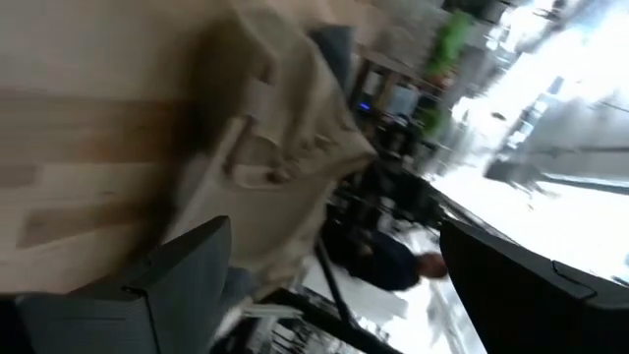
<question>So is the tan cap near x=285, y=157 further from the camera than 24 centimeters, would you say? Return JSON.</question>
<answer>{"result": true}</answer>
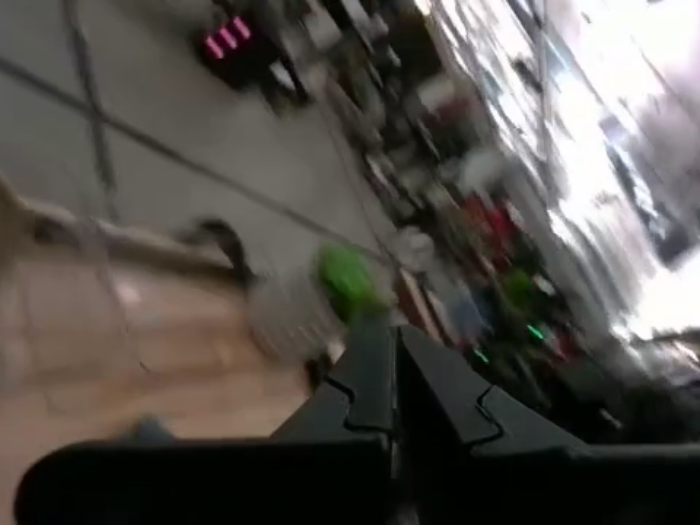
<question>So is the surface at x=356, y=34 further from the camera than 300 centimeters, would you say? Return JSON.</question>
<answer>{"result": true}</answer>
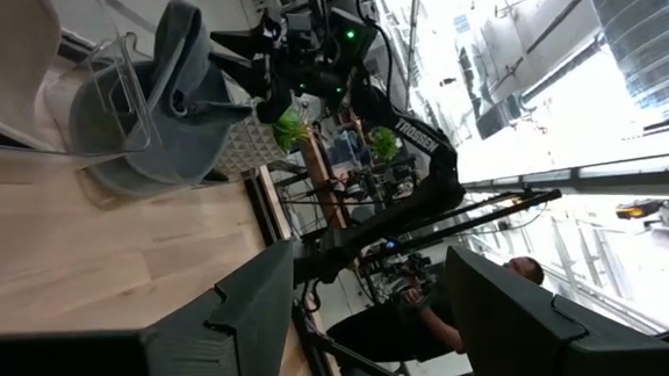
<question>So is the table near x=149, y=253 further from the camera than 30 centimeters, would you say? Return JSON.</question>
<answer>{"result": true}</answer>
